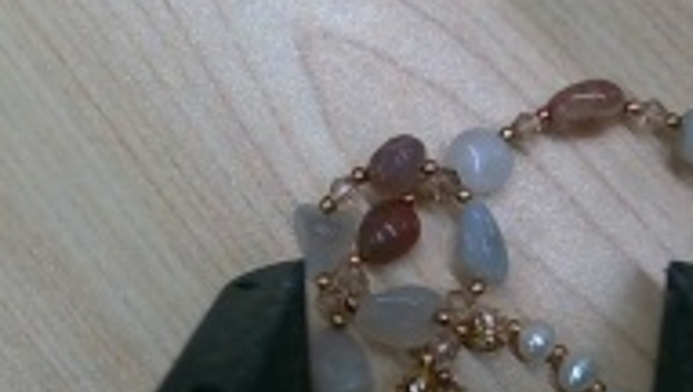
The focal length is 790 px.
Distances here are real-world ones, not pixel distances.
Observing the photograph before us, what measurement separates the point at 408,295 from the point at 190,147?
3.7 cm

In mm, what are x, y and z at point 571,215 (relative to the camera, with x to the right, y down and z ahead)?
(32, 3, 108)

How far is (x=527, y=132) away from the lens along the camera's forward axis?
11.1 cm

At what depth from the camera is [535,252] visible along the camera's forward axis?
0.108 metres

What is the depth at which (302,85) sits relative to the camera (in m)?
0.115

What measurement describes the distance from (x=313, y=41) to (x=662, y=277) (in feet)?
0.195

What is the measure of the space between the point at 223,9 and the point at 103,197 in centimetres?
3.2

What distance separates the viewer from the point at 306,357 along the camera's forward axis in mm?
107

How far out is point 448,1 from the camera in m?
0.116

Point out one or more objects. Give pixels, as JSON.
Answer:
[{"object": "beaded bracelet", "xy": [506, 364]}]

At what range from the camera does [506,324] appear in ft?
0.348

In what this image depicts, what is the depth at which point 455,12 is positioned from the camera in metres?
0.115

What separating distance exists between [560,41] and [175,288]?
65mm

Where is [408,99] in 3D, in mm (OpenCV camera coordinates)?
(9, -13, 114)

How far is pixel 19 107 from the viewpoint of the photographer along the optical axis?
0.118 metres
